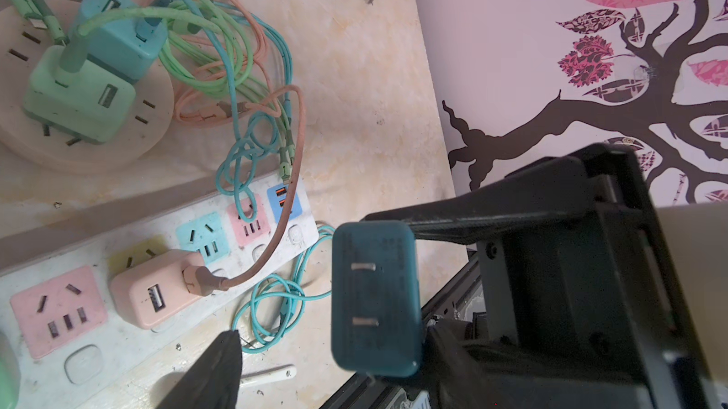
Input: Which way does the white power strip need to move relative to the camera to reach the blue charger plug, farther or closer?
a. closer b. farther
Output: a
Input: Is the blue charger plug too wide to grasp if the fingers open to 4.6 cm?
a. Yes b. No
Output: b
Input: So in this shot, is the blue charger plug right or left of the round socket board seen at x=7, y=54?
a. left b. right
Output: b
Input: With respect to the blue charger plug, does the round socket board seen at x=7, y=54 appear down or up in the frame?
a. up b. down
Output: a
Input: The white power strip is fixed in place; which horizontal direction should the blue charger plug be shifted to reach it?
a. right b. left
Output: b
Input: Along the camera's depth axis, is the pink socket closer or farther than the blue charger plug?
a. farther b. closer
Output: a
